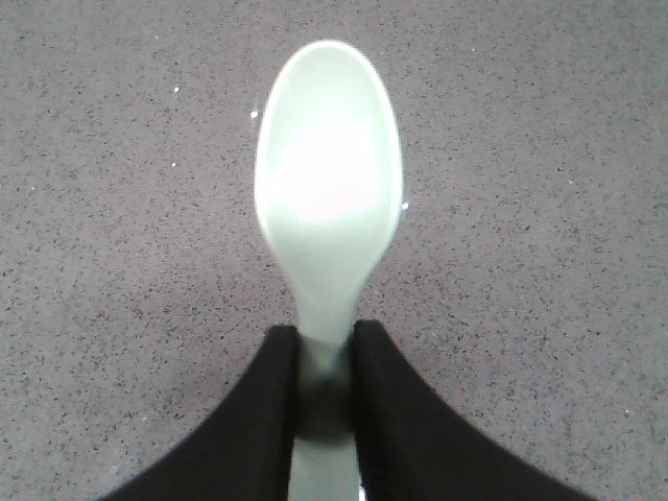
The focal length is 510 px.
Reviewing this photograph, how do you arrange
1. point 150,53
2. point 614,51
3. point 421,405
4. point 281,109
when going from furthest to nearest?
point 614,51, point 150,53, point 281,109, point 421,405

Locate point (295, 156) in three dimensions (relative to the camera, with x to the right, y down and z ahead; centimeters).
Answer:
(-0.6, -1.6, 11.1)

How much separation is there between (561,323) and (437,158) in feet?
0.555

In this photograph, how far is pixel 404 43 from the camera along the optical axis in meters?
0.507

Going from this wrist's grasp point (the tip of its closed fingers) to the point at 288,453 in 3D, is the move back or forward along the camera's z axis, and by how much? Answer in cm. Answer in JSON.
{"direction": "back", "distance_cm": 2.5}

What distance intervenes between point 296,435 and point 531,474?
5.8 cm

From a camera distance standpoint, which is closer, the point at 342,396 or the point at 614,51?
the point at 342,396

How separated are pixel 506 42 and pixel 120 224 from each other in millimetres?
402

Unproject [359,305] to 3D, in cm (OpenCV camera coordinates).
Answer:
(2.9, 6.1, 40.5)

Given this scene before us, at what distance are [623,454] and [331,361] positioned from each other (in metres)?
0.367

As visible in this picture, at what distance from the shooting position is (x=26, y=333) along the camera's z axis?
38.1 centimetres

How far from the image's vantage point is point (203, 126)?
45.6cm

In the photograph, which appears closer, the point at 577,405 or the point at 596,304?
the point at 577,405

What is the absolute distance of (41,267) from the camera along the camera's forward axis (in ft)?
1.311

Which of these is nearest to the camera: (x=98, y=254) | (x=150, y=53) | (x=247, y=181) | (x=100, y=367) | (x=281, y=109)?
(x=281, y=109)

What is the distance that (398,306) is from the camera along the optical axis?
1.339 feet

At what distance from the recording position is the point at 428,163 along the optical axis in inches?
18.05

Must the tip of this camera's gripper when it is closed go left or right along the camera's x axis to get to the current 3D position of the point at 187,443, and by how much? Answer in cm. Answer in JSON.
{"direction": "left", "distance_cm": 1.9}

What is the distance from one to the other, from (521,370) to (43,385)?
0.349 metres

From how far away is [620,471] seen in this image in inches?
14.67

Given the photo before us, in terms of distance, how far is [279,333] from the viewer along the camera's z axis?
110 mm

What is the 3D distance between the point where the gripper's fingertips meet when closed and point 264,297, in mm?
286

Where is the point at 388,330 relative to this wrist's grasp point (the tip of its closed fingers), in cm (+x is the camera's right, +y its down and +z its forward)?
(5.1, 4.9, 28.0)

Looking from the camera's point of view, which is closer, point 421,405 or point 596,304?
point 421,405

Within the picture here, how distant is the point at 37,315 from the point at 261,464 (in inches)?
14.95

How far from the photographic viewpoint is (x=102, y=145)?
44.2cm

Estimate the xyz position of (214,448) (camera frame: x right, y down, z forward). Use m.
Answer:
(-0.015, 0.030, 0.070)
